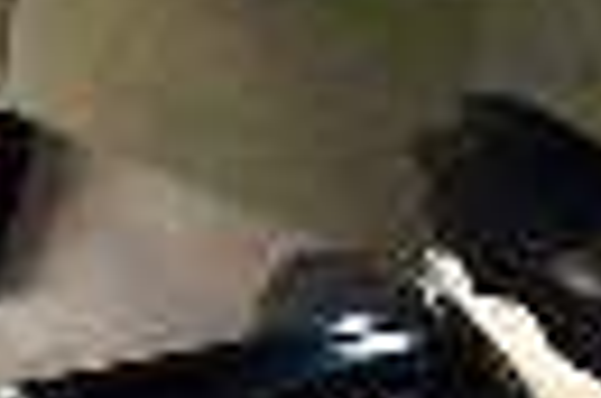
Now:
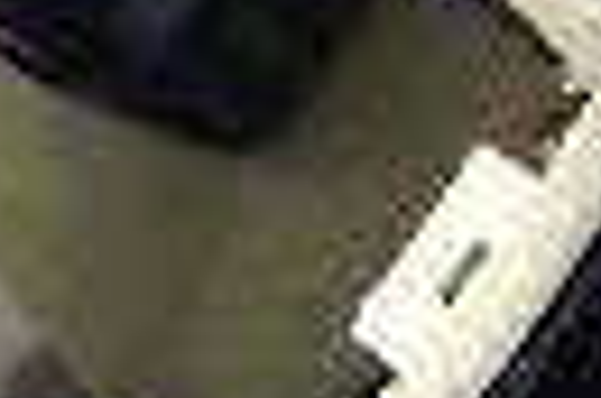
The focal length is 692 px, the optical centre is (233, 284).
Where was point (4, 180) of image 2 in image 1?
[200, 89]
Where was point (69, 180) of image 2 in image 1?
[272, 55]
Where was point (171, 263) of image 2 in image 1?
[417, 82]
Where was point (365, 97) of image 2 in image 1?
out of view
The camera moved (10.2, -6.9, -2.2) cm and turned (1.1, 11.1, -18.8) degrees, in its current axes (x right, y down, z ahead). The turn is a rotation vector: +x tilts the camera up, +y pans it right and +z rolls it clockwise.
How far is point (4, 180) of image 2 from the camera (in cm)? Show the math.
In image 1: (200, 89)
Lens distortion: too large to triangulate
Depth by eye ~ 50.9 cm
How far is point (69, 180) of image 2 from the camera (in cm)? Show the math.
In image 1: (272, 55)
Lens distortion: too large to triangulate
Depth by eye ~ 47.8 cm
